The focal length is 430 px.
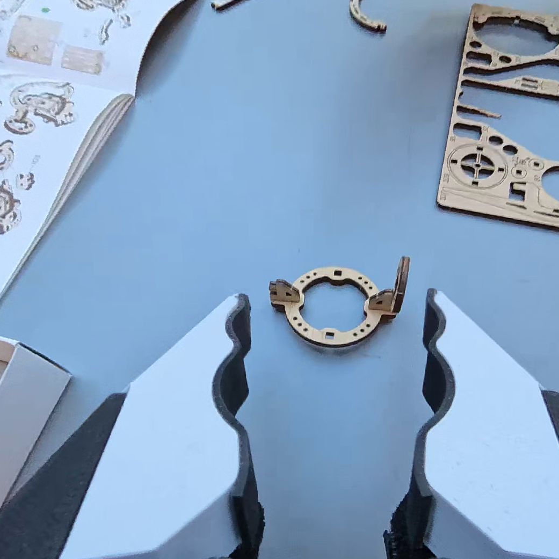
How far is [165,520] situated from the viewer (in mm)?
66

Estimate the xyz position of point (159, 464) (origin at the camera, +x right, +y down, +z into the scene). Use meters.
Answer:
(-0.020, 0.033, 0.076)

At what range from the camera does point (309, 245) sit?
0.203 m

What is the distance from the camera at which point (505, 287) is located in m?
0.180

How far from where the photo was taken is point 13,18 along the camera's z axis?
0.289 meters

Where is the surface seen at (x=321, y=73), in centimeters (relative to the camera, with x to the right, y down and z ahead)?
(2.8, -11.6, 26.6)

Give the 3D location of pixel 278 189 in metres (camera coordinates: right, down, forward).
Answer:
(0.002, -0.042, 0.223)

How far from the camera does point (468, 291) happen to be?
0.593 ft

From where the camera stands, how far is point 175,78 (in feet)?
0.897

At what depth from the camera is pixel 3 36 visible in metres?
0.287

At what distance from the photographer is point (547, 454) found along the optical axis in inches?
2.65

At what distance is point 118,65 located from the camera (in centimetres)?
26.9
